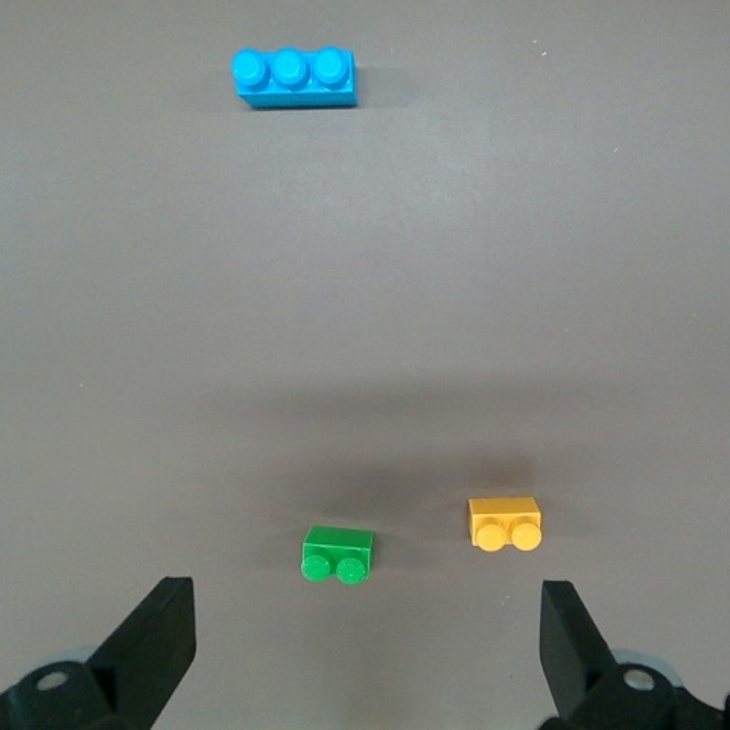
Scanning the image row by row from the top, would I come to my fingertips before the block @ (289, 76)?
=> No.
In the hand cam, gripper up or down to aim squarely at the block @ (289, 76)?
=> Up.
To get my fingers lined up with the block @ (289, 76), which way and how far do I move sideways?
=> 8.2 centimetres to the left.
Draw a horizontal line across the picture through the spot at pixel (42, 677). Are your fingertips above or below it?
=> Above.
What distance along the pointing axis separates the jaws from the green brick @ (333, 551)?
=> 36.2 centimetres.
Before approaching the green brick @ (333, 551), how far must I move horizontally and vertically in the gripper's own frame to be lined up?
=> 5.8 centimetres to the left; 13.4 centimetres down.
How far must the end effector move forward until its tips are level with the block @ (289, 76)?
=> 31.5 centimetres.
